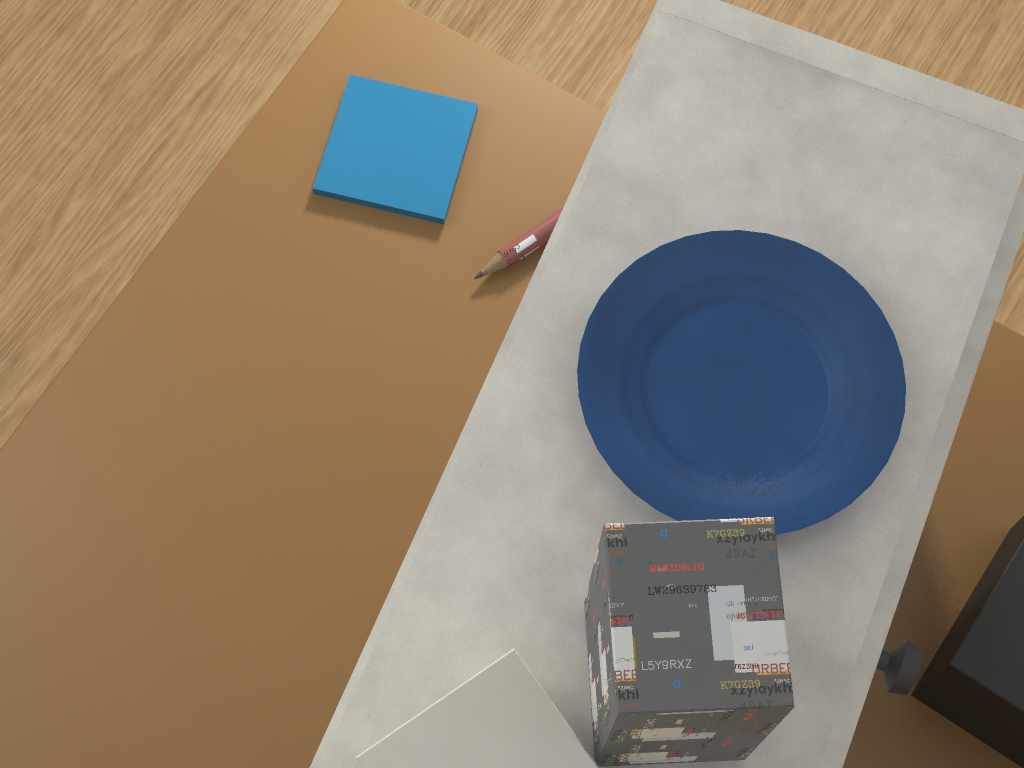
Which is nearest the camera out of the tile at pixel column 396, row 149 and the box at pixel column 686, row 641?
the box
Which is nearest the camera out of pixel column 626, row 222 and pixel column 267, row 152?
pixel column 626, row 222
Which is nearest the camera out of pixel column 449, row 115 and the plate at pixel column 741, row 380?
the plate at pixel column 741, row 380
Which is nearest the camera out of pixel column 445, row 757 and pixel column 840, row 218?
pixel column 445, row 757
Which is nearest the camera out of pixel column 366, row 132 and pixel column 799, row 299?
pixel column 799, row 299
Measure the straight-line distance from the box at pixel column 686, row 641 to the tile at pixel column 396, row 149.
668 mm
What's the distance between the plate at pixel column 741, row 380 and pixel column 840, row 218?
102 mm
